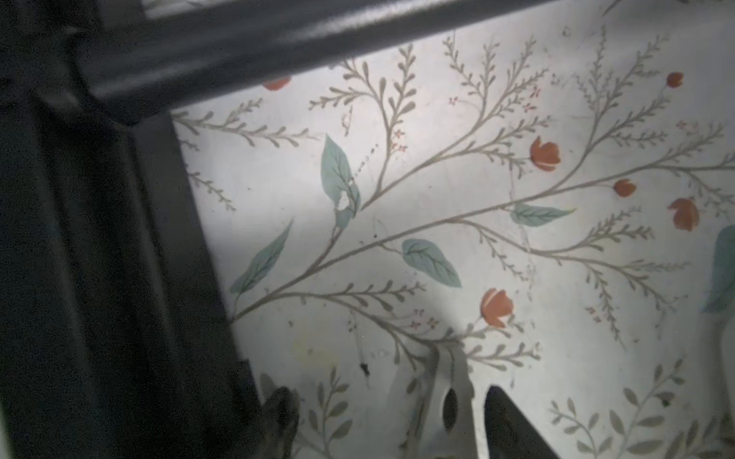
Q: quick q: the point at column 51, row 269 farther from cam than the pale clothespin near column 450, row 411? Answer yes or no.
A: no
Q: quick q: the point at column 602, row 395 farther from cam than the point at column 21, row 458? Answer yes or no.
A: yes
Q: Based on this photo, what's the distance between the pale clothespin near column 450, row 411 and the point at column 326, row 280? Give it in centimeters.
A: Just about 5.3 centimetres.
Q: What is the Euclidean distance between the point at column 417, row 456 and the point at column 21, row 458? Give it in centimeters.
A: Roughly 8.9 centimetres.
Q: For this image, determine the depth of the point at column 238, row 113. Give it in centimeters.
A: Maybe 11.0 centimetres.
